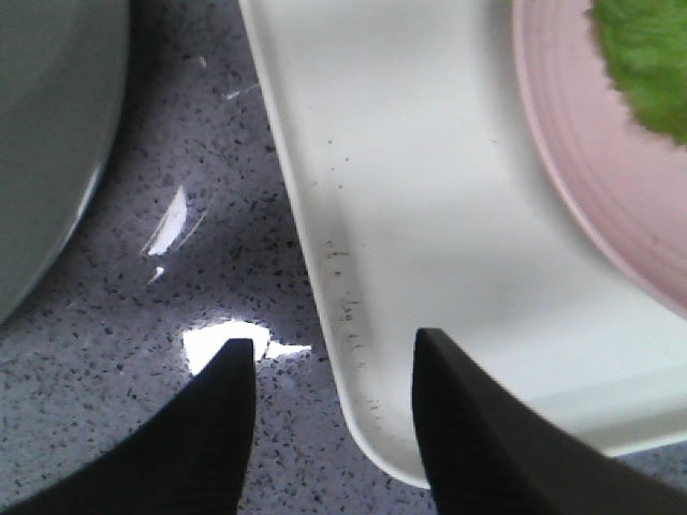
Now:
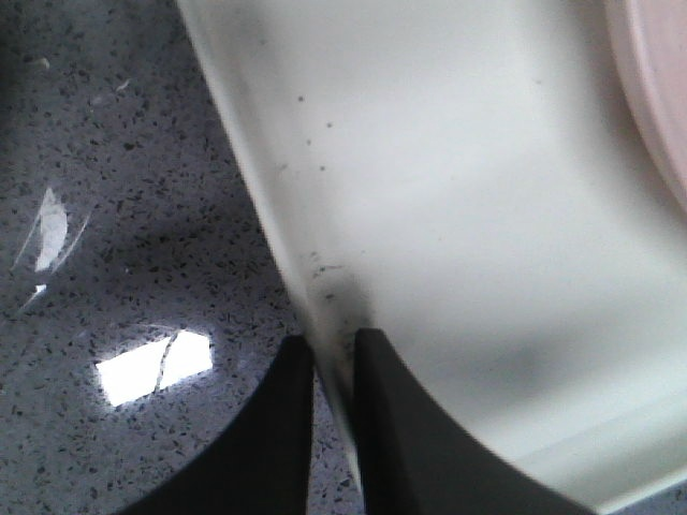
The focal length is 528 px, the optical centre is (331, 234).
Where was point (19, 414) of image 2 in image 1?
[134, 397]
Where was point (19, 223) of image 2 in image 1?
[158, 212]
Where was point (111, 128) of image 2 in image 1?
[254, 129]
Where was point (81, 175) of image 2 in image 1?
[220, 172]
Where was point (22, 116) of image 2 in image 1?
[174, 110]
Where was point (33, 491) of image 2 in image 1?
hidden
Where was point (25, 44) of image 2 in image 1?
[186, 42]
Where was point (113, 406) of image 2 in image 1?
hidden
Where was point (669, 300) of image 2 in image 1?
out of view
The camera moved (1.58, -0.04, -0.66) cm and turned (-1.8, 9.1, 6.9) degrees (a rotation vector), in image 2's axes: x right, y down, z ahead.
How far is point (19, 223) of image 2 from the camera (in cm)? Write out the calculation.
In image 1: (158, 212)
Lens distortion: small
With the camera's turn undone = (158, 212) rotated by (1.8, -9.1, -6.9) degrees = (56, 221)
Parallax in x = 56 - 19 = 37 px
Pixels from centre = 56 - 331 = -275 px
Depth = (focal length · move right - pixels from centre · move ahead) / parallax = (528 · 1.58 - (-275) · (-0.66)) / 37 = (834.24 - 181.5) / 37 = 652.74 / 37 = 17.6 cm
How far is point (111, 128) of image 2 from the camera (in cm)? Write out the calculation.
In image 1: (254, 129)
Lens distortion: small
With the camera's turn undone = (254, 129) rotated by (1.8, -9.1, -6.9) degrees = (151, 123)
Parallax in x = 151 - 111 = 40 px
Pixels from centre = 151 - 331 = -180 px
Depth = (focal length · move right - pixels from centre · move ahead) / parallax = (528 · 1.58 - (-180) · (-0.66)) / 40 = (834.24 - 118.8) / 40 = 715.44 / 40 = 17.9 cm
